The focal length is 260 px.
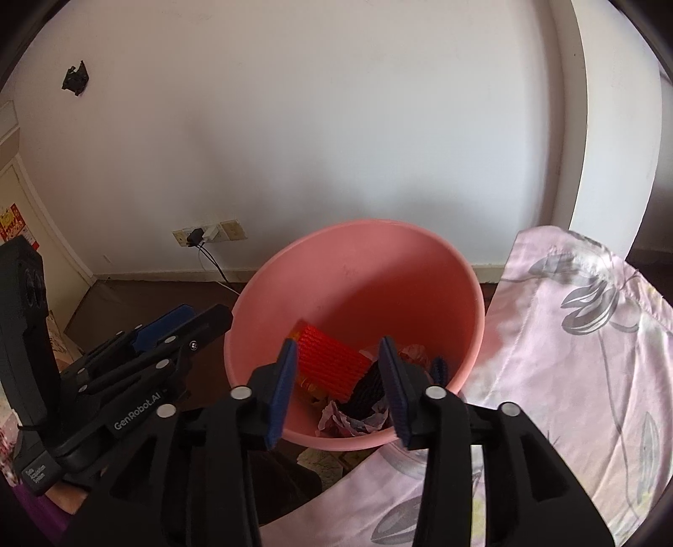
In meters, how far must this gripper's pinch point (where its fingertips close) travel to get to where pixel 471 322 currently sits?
0.104

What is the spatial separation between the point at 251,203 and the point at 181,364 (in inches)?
30.37

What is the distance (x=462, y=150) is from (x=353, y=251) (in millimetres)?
424

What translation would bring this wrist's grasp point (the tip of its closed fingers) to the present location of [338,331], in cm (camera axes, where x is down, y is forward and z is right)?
(4.1, 23.3, -0.1)

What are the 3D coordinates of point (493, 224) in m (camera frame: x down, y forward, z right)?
(-0.145, 0.614, 0.431)

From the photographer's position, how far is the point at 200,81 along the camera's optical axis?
47.7 centimetres

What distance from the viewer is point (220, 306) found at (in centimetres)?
15.0

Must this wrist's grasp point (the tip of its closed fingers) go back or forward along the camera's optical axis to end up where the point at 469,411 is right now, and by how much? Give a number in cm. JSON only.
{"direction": "back", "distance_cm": 6.2}

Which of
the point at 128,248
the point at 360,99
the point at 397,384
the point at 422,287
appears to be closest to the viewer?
the point at 397,384

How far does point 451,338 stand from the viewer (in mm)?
242

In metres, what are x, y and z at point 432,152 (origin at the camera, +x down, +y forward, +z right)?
(-0.292, 0.527, 0.221)

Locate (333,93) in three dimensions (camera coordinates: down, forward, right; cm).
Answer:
(-41.2, 47.7, -1.0)

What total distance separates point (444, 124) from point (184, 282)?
4.741 feet

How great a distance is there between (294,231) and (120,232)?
1.266 meters

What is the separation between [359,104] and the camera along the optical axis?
48.5 centimetres

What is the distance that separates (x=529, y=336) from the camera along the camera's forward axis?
0.164 meters

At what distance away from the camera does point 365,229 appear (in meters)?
0.279

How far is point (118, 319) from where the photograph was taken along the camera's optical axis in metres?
1.308

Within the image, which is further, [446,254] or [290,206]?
[290,206]

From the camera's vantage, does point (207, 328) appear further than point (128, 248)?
No

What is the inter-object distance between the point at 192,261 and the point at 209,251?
196mm

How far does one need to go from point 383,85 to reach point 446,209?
357mm

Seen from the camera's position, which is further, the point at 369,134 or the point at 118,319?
the point at 118,319

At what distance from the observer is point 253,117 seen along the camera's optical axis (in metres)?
0.556

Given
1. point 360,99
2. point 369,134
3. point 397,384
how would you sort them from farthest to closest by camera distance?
point 369,134
point 360,99
point 397,384

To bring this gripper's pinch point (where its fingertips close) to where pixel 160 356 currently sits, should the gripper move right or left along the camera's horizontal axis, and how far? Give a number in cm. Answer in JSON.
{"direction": "left", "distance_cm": 8.7}

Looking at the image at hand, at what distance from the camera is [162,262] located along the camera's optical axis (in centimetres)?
126.5
